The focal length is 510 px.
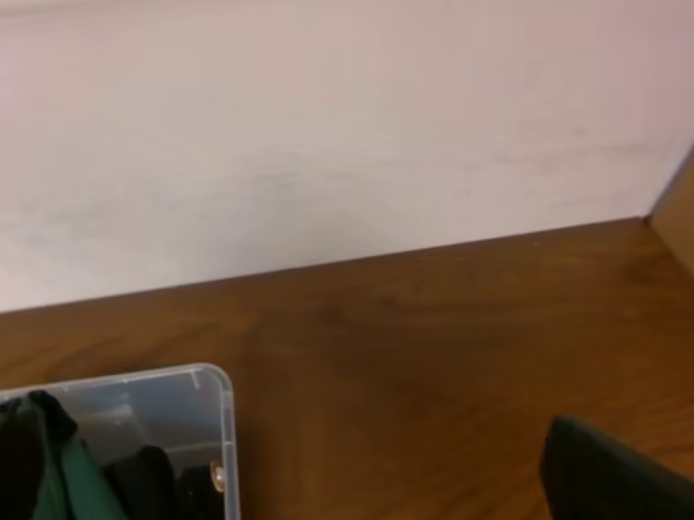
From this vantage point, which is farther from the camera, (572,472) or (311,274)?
(311,274)

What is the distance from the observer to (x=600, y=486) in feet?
0.270

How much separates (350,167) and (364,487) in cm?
33.0

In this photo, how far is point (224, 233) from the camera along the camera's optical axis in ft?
1.933

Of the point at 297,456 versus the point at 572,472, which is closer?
the point at 572,472

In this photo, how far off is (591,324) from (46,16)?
64.0 cm

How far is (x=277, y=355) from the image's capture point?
58.3 cm

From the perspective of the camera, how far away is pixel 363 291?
0.649 metres

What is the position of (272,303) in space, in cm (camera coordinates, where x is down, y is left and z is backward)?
(5.5, 9.4, -63.1)

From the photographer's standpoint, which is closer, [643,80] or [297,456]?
[297,456]

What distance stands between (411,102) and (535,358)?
316 mm

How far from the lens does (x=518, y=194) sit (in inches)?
26.00

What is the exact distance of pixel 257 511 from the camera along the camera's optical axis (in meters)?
0.471

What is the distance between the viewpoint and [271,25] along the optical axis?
42.6cm

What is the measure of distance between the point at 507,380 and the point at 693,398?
0.190 metres

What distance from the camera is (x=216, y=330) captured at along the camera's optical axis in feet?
1.970

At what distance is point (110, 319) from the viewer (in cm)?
60.3

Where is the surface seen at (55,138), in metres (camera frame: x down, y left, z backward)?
(-0.115, 0.274, -0.449)

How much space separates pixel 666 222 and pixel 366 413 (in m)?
0.485

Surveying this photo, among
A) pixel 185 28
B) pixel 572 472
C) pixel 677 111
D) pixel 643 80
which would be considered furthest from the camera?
pixel 677 111

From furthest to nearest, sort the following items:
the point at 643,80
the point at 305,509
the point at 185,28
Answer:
the point at 643,80
the point at 305,509
the point at 185,28

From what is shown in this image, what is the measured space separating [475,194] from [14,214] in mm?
527

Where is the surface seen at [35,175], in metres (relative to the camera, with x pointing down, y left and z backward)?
(-0.084, 0.310, -0.472)
